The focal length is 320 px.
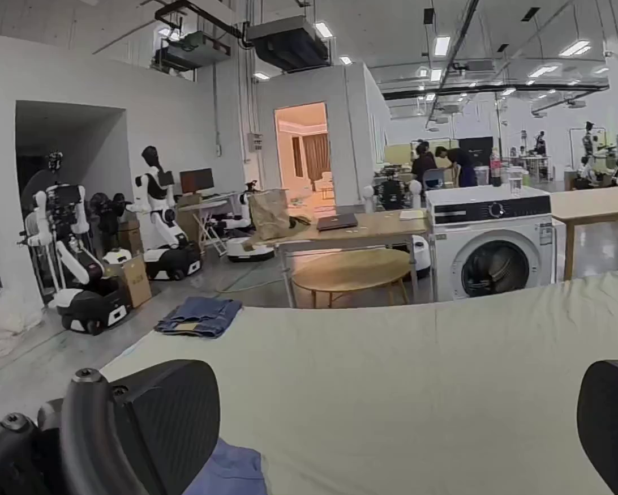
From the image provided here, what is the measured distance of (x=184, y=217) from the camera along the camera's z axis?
15.228 ft

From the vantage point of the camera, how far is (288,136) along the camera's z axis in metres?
6.664

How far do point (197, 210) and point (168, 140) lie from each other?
60.29 inches

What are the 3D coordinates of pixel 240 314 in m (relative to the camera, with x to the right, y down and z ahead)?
(-0.263, 0.251, 1.199)

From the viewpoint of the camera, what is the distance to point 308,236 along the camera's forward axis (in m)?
1.677

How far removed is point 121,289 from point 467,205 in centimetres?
287.1

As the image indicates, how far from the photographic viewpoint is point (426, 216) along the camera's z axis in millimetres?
1616

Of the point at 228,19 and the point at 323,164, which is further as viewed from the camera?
the point at 323,164

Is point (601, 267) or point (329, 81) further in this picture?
point (329, 81)

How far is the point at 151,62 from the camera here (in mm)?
4893

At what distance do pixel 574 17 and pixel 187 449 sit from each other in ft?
28.869

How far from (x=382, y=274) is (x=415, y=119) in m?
6.729

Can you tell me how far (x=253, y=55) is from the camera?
19.430 ft

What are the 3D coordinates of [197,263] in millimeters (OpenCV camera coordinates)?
(-1359, 216, 3852)

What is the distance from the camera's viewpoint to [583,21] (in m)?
4.052

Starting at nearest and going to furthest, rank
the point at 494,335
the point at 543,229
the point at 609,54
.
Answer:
1. the point at 494,335
2. the point at 543,229
3. the point at 609,54

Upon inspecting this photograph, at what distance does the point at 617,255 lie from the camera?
2.096 metres

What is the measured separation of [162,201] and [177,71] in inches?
136.92

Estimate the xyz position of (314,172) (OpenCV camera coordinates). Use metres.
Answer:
(0.087, -1.581, 6.757)

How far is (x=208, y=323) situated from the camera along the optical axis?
107.7 centimetres

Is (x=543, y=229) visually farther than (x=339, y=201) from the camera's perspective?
No

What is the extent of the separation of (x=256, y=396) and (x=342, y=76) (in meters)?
6.339

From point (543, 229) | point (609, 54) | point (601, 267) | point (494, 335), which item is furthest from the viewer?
point (609, 54)
